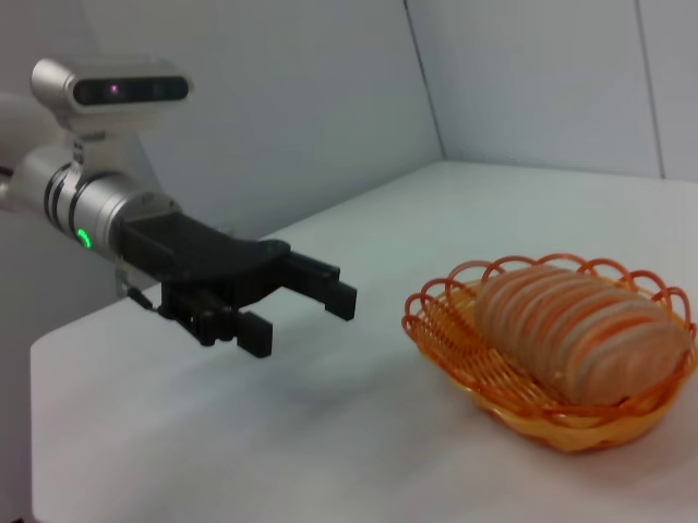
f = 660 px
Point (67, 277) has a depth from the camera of 40.0 inches.
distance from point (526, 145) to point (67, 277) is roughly 27.6 inches
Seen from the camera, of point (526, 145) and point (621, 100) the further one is point (526, 145).
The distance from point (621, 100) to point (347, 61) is 14.5 inches.
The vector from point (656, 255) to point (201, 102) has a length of 21.6 inches.
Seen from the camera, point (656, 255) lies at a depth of 19.1 inches.
